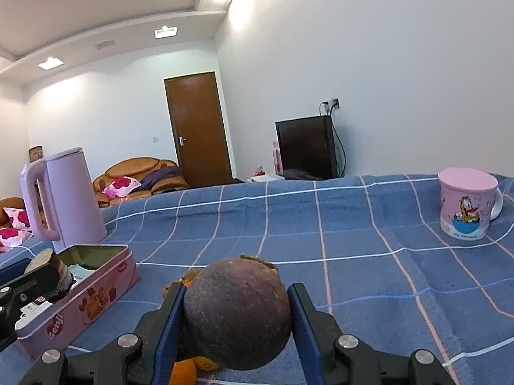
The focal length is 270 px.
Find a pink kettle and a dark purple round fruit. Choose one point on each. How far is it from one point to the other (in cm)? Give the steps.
Pink kettle: pixel (62, 176), depth ~ 45.7 cm
Dark purple round fruit: pixel (238, 319), depth ~ 9.1 cm
Gap in the image plane ~ 37.4 cm
Depth gap = 45.7 - 9.1 = 36.6 cm
Total distance = sqrt(gap in the image plane**2 + depth gap**2) = sqrt(37.4**2 + 36.6**2) = 52.3 cm
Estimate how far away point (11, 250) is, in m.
0.475
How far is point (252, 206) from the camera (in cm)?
47.5
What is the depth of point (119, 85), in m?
3.754
